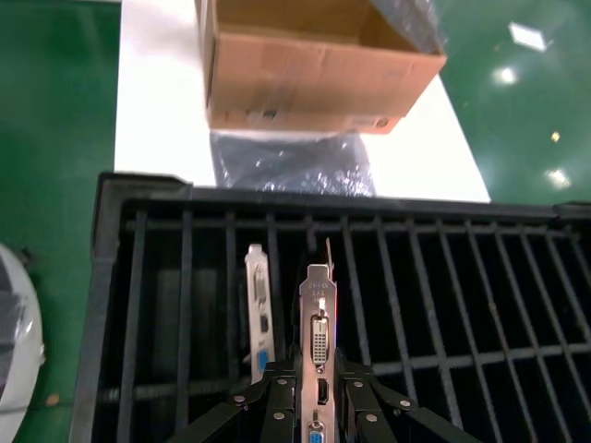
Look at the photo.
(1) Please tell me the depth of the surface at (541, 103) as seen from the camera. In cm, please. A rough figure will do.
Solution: Around 207 centimeters.
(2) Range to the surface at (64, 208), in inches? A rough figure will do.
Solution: Around 45 inches.
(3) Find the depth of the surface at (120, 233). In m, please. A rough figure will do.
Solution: Around 0.31 meters.
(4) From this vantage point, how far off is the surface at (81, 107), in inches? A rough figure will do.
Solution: Around 51 inches.
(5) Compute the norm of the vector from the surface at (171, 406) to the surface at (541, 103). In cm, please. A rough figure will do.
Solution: Around 248 centimeters.
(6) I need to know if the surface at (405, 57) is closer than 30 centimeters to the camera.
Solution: No.
